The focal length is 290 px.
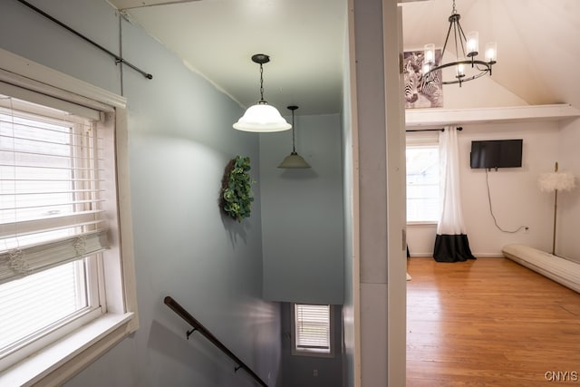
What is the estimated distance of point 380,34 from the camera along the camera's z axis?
1.26m

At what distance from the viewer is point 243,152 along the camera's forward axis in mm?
3535

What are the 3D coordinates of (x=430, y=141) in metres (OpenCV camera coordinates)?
(2.29, -0.84, 4.74)

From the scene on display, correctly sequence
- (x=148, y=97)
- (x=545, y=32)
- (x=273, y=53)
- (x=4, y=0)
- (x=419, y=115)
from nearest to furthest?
(x=4, y=0)
(x=148, y=97)
(x=273, y=53)
(x=545, y=32)
(x=419, y=115)

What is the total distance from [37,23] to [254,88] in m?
1.93

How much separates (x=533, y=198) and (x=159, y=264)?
541 cm

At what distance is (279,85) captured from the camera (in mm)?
2793

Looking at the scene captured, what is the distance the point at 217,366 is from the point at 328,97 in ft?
9.64

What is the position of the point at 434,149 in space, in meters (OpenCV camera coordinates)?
(2.40, -0.72, 4.82)

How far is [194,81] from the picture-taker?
2307 millimetres

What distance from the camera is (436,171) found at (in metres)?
4.84

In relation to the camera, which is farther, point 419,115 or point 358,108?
point 419,115

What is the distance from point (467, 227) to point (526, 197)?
0.99 metres

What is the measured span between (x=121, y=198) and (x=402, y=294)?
1418 mm

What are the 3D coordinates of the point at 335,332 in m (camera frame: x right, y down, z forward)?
(0.81, 2.45, 5.13)

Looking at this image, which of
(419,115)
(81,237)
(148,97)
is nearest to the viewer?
(81,237)

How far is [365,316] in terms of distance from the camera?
130cm

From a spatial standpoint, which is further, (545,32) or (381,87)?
(545,32)

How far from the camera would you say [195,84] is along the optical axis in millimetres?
2324

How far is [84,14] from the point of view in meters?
1.28

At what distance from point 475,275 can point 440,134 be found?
7.15 feet

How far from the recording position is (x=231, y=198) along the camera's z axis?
111 inches
